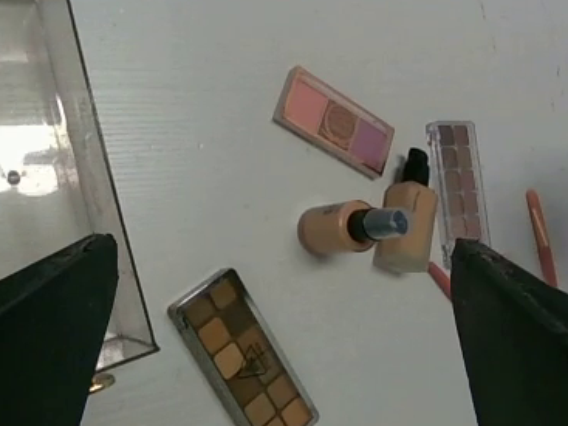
> Compute the depth of the palette at <316, 112> in camera coordinates. Answer in inches. Digits only.
18.7
> Compute the depth of the round tan foundation bottle at <336, 228> in camera coordinates. Answer in inches. Digits only.
16.5
> Edge to edge, how wide is the round tan foundation bottle at <336, 228> in inches? Digits only.
1.3
